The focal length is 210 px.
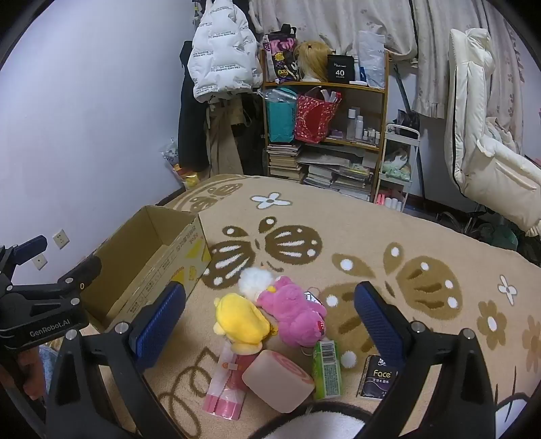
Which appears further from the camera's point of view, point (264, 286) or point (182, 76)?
point (182, 76)

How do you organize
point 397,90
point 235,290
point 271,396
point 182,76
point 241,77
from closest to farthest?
point 271,396
point 235,290
point 241,77
point 397,90
point 182,76

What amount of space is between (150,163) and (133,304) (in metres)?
1.239

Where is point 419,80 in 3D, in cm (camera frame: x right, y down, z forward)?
(83.9, -80.4, 72.7)

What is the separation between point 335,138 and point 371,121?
0.293 meters

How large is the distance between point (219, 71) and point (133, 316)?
3.258 ft

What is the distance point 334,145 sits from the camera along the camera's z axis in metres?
1.104

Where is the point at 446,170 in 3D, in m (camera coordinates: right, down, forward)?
(1.171, -0.355, 0.985)

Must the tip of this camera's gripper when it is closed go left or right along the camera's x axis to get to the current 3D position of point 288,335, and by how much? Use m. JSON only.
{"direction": "right", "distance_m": 0.024}

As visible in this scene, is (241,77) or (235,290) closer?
(235,290)

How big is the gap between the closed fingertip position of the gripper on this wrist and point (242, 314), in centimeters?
14.6

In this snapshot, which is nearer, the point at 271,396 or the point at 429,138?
the point at 271,396

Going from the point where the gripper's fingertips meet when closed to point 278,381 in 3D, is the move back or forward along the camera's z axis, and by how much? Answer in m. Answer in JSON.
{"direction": "forward", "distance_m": 0.057}

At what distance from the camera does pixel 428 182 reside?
3.603ft

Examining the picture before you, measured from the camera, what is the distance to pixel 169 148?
1.168 metres

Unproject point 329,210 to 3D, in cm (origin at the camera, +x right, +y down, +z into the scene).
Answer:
(15.2, -3.3, 52.0)

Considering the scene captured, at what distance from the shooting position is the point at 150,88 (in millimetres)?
942

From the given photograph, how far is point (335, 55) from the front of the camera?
0.785 m

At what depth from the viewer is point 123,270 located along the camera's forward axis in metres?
0.325

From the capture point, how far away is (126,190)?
1.071 m

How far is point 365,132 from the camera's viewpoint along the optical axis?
103.3 centimetres

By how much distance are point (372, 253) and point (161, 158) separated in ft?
4.415

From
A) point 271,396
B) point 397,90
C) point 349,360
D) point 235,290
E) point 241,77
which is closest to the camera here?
point 271,396

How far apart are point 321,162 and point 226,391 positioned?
1187mm

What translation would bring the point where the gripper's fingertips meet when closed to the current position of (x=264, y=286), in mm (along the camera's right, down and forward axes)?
(-10, 59, 180)

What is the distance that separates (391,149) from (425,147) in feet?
0.982

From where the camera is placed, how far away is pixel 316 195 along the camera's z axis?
1.916 ft
